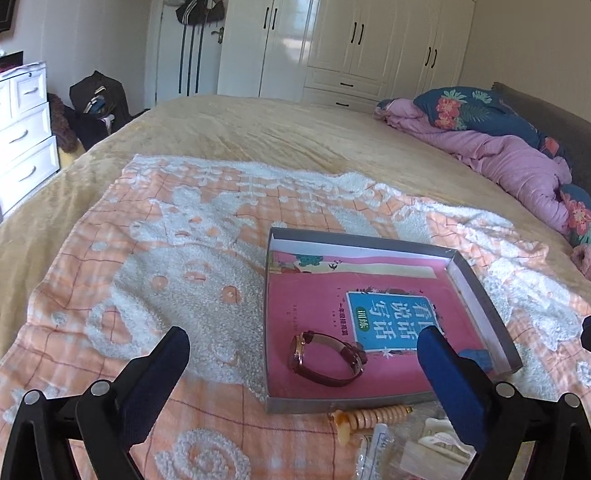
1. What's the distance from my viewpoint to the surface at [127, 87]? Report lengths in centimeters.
Its depth is about 219.3cm.
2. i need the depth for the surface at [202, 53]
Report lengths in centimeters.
Maybe 250.5cm.
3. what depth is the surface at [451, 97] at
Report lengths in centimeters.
Close to 110.4cm.
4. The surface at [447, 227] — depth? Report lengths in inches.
Roughly 20.2in.
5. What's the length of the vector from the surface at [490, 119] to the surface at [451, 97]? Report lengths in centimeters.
~22.3cm
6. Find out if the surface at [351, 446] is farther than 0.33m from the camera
no
